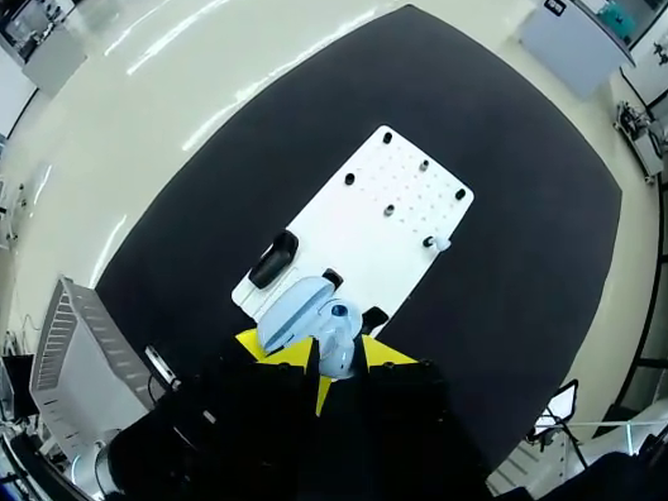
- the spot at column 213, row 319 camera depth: 29.1 centimetres.
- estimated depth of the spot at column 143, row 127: 34.8 centimetres.
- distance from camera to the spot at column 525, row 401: 26.5 centimetres.
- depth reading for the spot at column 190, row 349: 28.4 centimetres.
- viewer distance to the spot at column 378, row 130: 33.3 centimetres.
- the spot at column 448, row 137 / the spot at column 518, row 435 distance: 46.4 centimetres.
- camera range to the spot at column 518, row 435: 25.3 centimetres.
